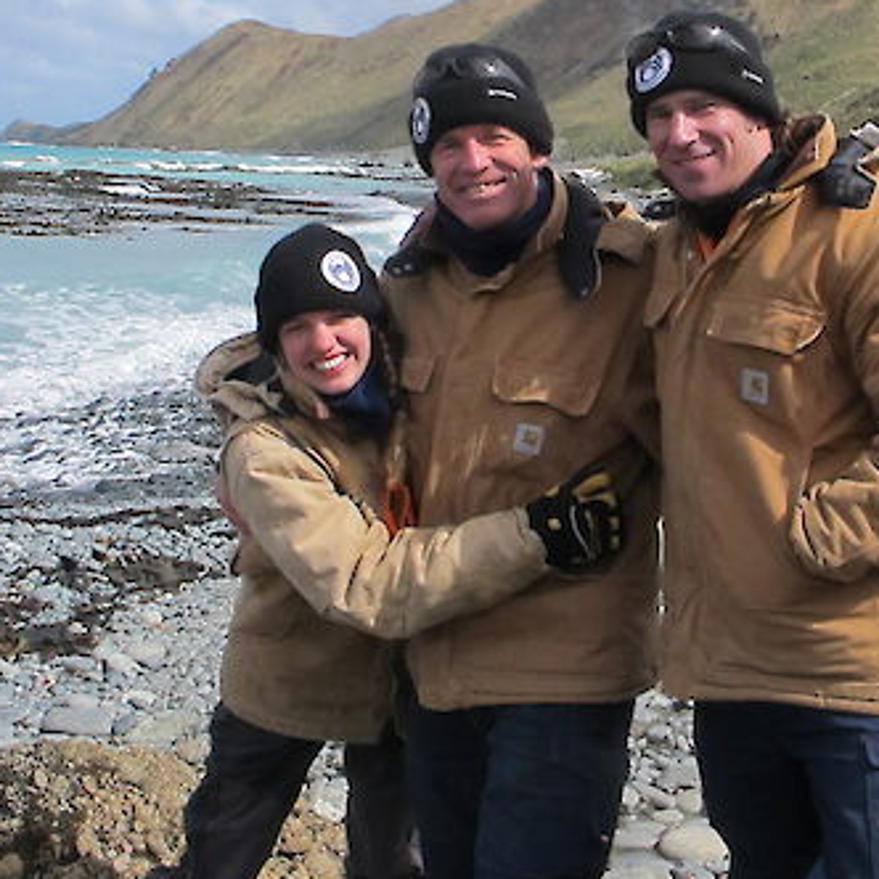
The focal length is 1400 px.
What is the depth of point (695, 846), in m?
4.602
